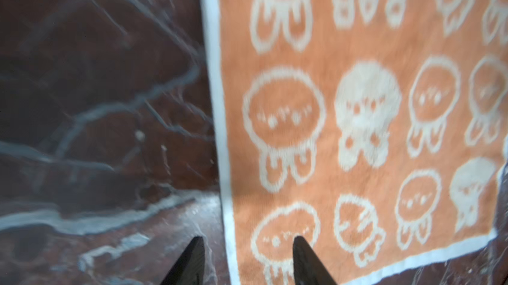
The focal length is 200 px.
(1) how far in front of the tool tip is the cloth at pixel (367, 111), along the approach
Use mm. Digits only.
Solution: 65
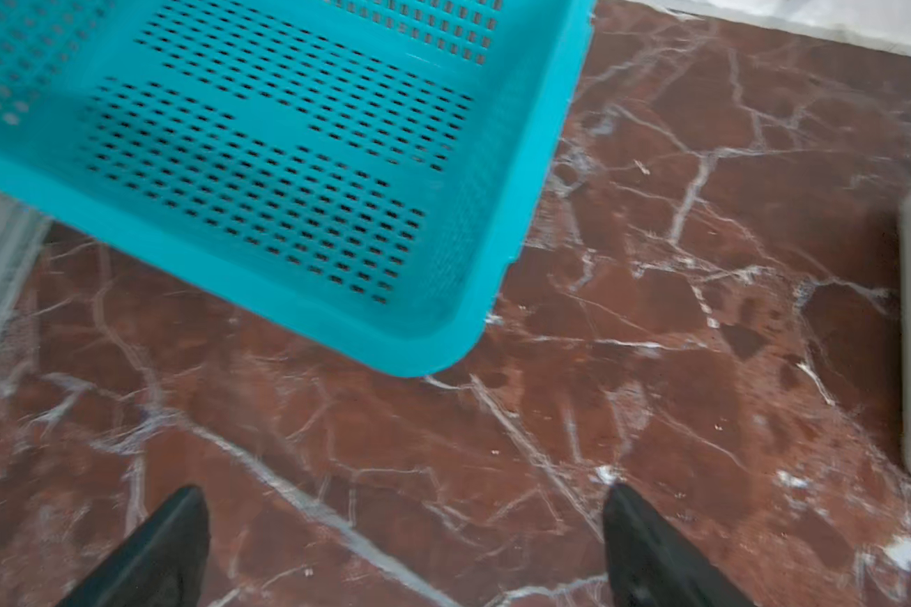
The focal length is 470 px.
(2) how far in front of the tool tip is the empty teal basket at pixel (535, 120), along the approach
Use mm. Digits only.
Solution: 169
